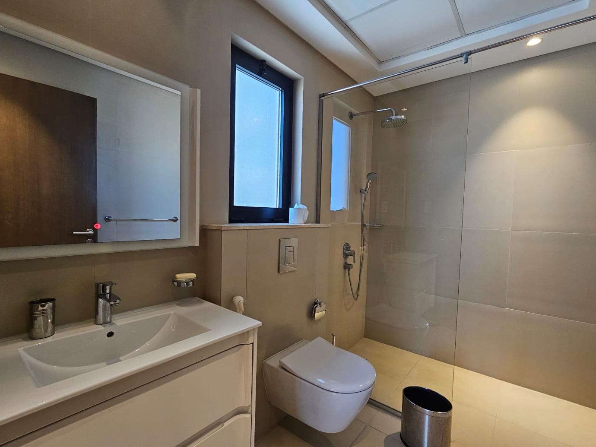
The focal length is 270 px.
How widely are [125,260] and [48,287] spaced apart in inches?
9.5

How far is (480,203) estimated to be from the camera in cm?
213

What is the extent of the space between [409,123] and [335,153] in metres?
0.60

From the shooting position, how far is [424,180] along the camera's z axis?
82.5 inches

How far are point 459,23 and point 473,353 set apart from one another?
2413mm

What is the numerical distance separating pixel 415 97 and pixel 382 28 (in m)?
0.52

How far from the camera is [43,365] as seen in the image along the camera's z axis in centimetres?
83

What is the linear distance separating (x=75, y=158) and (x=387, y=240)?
6.50ft

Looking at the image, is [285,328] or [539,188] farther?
[539,188]

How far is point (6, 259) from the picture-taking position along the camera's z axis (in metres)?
0.86

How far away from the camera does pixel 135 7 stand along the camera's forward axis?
1.12 meters

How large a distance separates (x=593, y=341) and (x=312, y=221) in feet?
6.66

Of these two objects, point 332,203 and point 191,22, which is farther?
point 332,203

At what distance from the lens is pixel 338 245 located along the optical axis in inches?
87.1

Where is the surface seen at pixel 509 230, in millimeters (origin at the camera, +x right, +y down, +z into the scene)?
(1604, 57, 2019)

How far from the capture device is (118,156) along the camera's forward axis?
1.08 metres

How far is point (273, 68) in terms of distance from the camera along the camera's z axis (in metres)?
1.82

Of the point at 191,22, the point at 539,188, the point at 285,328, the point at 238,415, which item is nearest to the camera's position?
the point at 238,415

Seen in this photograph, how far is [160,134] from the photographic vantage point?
120 cm

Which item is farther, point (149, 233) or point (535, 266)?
point (535, 266)

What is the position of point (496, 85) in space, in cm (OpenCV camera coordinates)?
(154, -106, 208)

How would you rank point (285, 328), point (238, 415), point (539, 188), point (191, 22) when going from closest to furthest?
point (238, 415)
point (191, 22)
point (285, 328)
point (539, 188)

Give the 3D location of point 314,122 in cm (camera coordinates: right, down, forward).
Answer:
(13, -76, 206)
